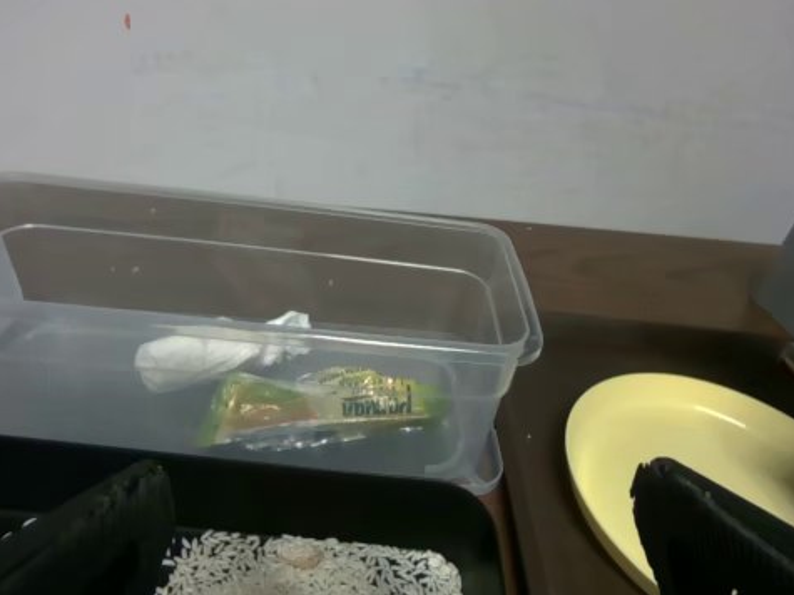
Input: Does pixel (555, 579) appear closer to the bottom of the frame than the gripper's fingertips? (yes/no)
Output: Yes
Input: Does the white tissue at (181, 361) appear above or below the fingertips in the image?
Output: Above
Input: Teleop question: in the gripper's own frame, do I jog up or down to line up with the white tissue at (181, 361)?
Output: down
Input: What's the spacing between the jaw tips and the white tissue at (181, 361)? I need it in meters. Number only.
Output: 0.185
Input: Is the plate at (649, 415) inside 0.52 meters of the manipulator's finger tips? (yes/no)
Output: Yes
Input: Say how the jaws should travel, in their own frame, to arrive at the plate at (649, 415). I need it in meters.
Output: right by 0.165, then down by 0.156, then forward by 0.219
